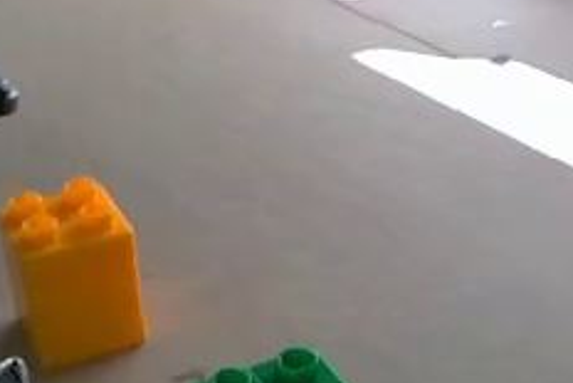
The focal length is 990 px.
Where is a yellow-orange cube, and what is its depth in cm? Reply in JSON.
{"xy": [70, 238], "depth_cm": 25.4}
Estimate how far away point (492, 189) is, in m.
0.342
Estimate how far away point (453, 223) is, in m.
0.323
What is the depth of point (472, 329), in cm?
27.4
